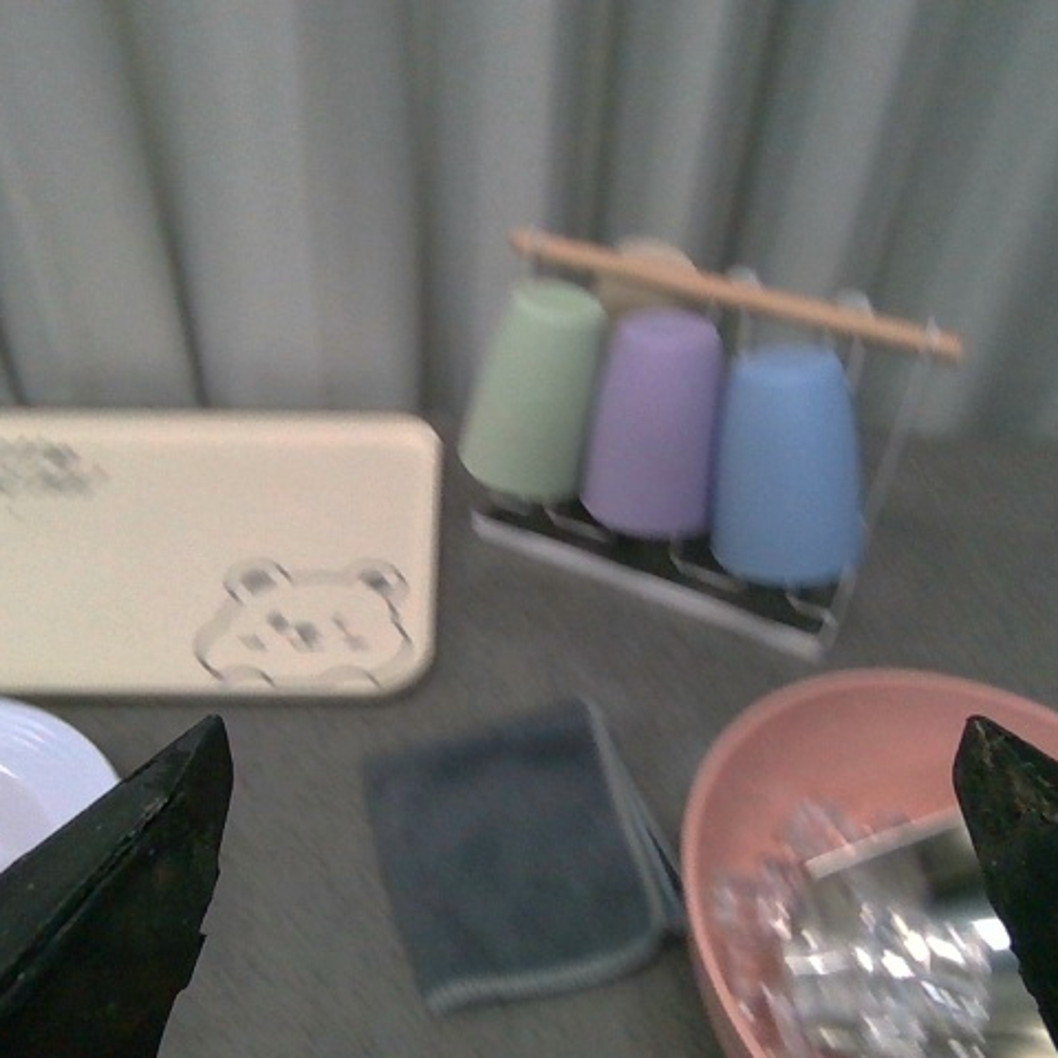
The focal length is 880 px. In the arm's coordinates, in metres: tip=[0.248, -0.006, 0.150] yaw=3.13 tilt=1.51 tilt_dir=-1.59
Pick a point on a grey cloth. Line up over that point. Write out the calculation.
Grey cloth: at (516, 869)
Spot straight below the gripper: below the image
Error right in the image ~ 0.000 m
Error up in the image ~ 0.166 m
Image right, in the arm's axes = (cos(yaw), sin(yaw)) = (cos(3.13), sin(3.13)) = (-1.000, 0.012)
Image up, in the arm's axes = (-sin(yaw), cos(yaw)) = (-0.012, -1.000)
Move = error right * image right + error up * image up = 0.000 * (-1.000, 0.012) + 0.166 * (-0.012, -1.000) = (-0.002, -0.166) m
Goal = tip + move = (0.248, -0.006) + (-0.002, -0.166) = (0.246, -0.172) m
Length of the move = sqrt((-0.002)**2 + (-0.166)**2) = 0.166 m
Already lined up (within 0.02 m)? 0.166 >= 0.02, so no
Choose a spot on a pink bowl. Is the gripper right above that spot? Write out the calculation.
Pink bowl: at (812, 754)
Spot straight below the gripper: below the image
Error right in the image ~ 0.122 m
Error up in the image ~ 0.182 m
Image right, in the arm's axes = (cos(yaw), sin(yaw)) = (cos(3.13), sin(3.13)) = (-1.000, 0.012)
Image up, in the arm's axes = (-sin(yaw), cos(yaw)) = (-0.012, -1.000)
Move = error right * image right + error up * image up = 0.122 * (-1.000, 0.012) + 0.182 * (-0.012, -1.000) = (-0.124, -0.181) m
Goal = tip + move = (0.248, -0.006) + (-0.124, -0.181) = (0.124, -0.187) m
Length of the move = sqrt((-0.124)**2 + (-0.181)**2) = 0.219 m
Lined up (within 0.02 m)? 0.219 >= 0.02, so no
